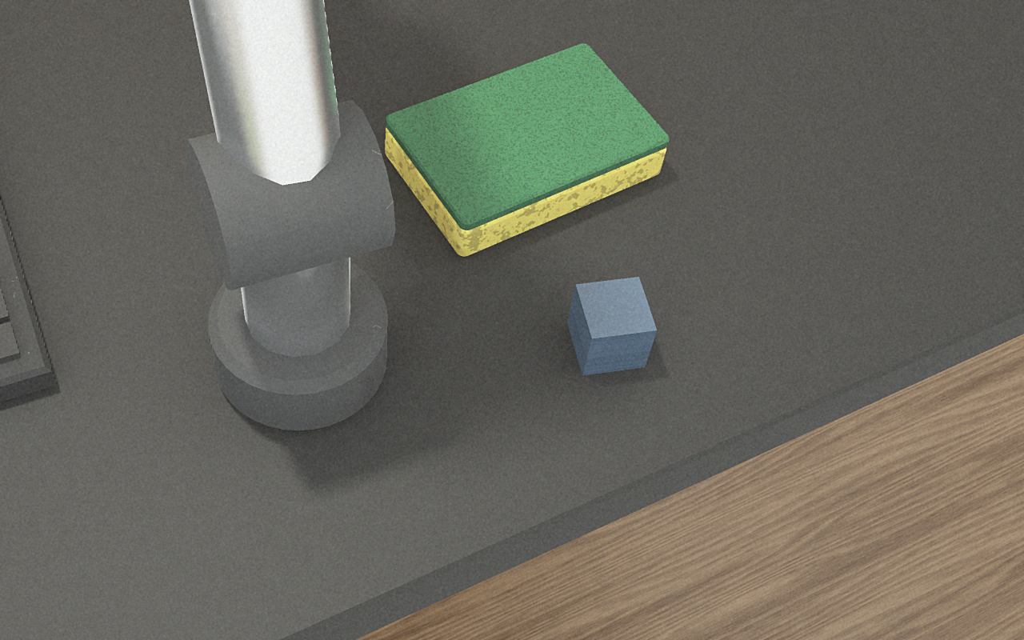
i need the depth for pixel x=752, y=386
545mm.
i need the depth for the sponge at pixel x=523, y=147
578mm.
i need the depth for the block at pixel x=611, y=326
522mm.
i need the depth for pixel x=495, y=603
1481mm.
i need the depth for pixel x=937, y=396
1710mm.
